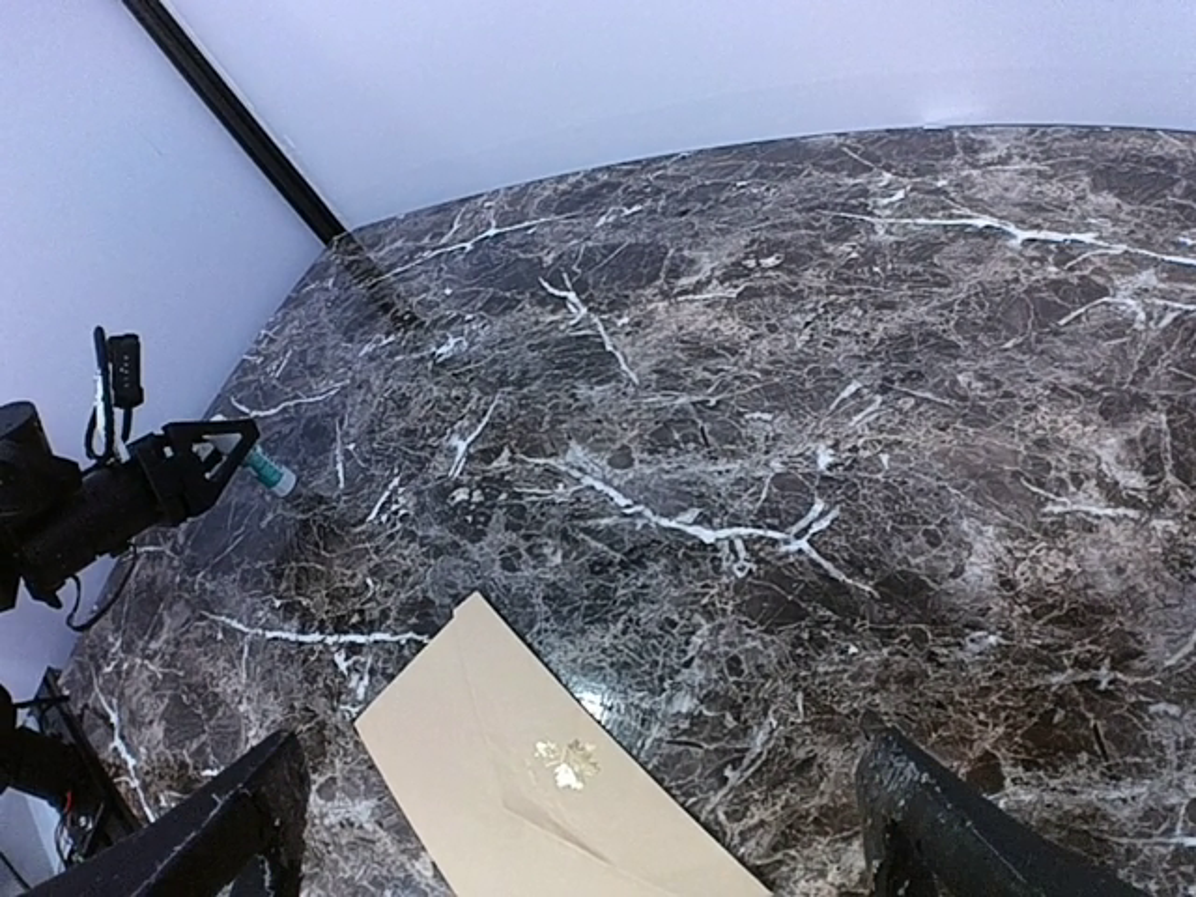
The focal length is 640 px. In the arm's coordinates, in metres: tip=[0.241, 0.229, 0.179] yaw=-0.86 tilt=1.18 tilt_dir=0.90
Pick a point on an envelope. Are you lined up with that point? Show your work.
Envelope: at (526, 802)
Spot straight below the gripper: (762, 837)
Gap right in the image: about -0.105 m
Gap up in the image: about 0.023 m
Image right, in the arm's axes = (cos(yaw), sin(yaw)) = (cos(-0.86), sin(-0.86)) = (0.652, -0.758)
Image up, in the arm's axes = (-sin(yaw), cos(yaw)) = (0.758, 0.652)
Move = gap right * image right + gap up * image up = -0.105 * (0.652, -0.758) + 0.023 * (0.758, 0.652) = (-0.051, 0.095) m
Goal = tip + move = (0.241, 0.229) + (-0.051, 0.095) = (0.190, 0.324) m
Distance to move = sqrt((-0.051)^2 + 0.095^2) = 0.108 m
Lined up (within 0.02 m)? 0.108 >= 0.02, so no
